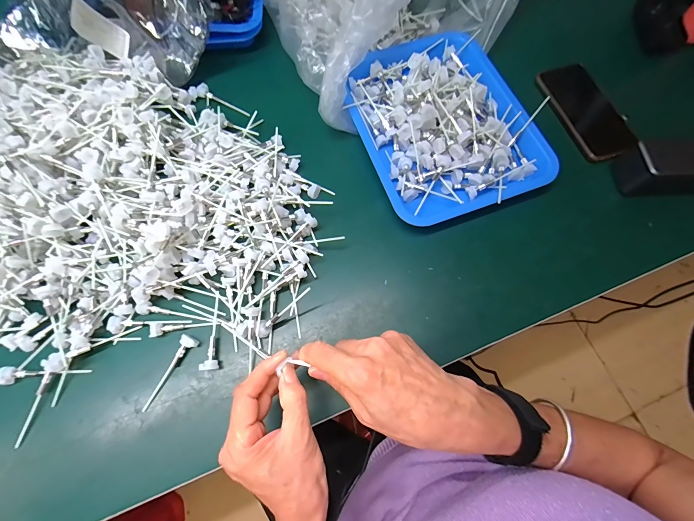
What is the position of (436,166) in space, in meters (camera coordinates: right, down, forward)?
(0.117, -0.123, 0.418)

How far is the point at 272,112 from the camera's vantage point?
1.564 feet

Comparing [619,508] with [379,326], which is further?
[379,326]

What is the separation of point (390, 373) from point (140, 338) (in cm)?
30.0

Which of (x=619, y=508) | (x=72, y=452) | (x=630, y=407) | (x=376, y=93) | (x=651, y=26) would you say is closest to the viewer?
(x=619, y=508)

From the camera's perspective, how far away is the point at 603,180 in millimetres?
432

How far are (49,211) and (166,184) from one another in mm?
121

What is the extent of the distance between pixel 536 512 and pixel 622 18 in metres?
0.752

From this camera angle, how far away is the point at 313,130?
0.465m

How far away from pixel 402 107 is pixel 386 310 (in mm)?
262

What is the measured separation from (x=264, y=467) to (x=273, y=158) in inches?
13.56

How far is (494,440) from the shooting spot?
233 mm

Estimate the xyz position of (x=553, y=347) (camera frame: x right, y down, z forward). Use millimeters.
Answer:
(748, 313, 1154)

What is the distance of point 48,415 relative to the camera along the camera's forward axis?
34.2 cm

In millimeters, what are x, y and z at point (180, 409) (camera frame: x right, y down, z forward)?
(-178, 159, 342)

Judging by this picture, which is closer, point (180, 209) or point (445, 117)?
point (180, 209)

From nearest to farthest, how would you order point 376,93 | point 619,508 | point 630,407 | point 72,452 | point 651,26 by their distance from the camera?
1. point 619,508
2. point 72,452
3. point 376,93
4. point 651,26
5. point 630,407

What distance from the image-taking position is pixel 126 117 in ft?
1.304

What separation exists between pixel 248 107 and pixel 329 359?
0.410 m

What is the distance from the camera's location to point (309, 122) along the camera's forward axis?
470mm

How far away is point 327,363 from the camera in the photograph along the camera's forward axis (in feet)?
0.794

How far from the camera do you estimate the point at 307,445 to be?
23.9 centimetres
